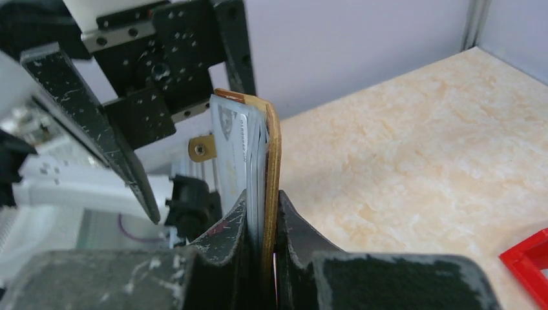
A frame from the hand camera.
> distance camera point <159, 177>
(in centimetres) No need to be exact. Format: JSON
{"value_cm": 45}
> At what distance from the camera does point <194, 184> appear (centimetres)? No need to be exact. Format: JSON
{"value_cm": 48}
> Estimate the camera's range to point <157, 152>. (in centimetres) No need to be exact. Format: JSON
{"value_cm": 78}
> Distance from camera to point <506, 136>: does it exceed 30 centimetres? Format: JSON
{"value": true}
